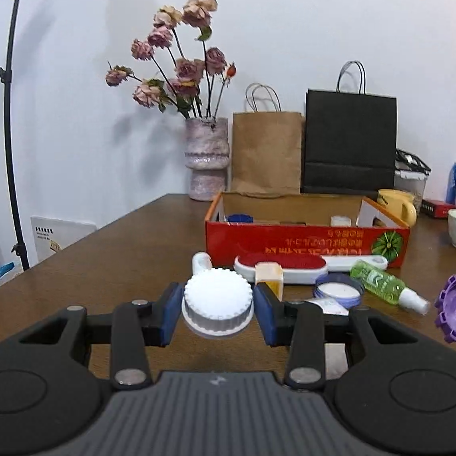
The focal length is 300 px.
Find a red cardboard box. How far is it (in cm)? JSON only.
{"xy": [275, 229], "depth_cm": 42.1}
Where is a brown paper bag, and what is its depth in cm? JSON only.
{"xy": [265, 140], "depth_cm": 81.9}
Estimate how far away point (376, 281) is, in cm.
34.4
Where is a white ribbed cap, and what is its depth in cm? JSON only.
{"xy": [217, 305], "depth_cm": 13.0}
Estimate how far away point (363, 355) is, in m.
0.068
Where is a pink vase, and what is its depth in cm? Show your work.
Location: (206, 134)
Endpoints: (186, 159), (229, 159)
Size in pixels = 229 - 186 = 43 px
True size ≈ 12.2 cm
Depth = focal length · true size / size in pixels = 300 · 12.2 / 43 = 85.1 cm
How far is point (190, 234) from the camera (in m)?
0.588
